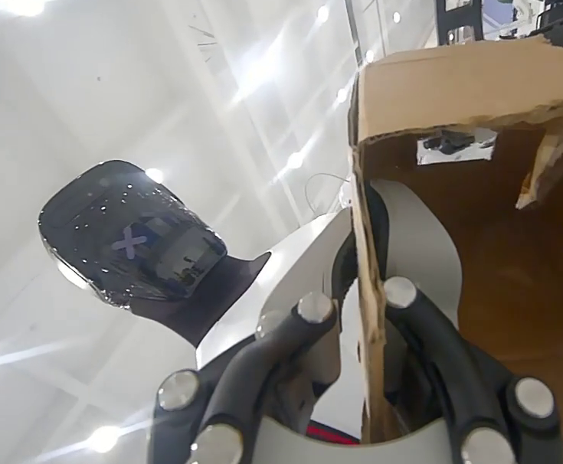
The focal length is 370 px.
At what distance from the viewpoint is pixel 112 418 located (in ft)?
12.587

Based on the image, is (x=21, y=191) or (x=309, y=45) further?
(x=309, y=45)

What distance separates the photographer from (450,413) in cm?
6.1

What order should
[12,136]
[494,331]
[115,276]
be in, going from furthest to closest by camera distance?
[12,136], [115,276], [494,331]

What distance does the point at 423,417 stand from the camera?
0.073m

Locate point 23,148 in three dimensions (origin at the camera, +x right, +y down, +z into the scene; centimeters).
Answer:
(-199.2, -65.2, 310.6)

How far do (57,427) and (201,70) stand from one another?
3.616m

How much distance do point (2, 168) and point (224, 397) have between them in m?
3.682

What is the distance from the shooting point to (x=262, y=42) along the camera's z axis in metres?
4.343

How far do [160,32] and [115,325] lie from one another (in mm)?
2822

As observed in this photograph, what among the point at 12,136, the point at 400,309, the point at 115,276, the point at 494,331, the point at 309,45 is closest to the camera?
the point at 400,309

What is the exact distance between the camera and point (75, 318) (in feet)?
11.685

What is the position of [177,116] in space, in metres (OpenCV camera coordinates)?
(-0.998, -1.171, 3.817)

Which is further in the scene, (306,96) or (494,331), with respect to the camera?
(306,96)

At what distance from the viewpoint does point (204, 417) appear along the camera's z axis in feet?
0.230

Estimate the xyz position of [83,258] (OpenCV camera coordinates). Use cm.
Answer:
(-22.5, 3.0, 46.6)

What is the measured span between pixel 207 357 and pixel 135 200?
0.215 meters

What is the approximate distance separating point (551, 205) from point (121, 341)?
4.097 metres

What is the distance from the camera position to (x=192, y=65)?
382.1cm

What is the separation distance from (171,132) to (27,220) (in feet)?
4.716

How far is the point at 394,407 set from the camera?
0.086m

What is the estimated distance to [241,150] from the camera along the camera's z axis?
433.2 cm
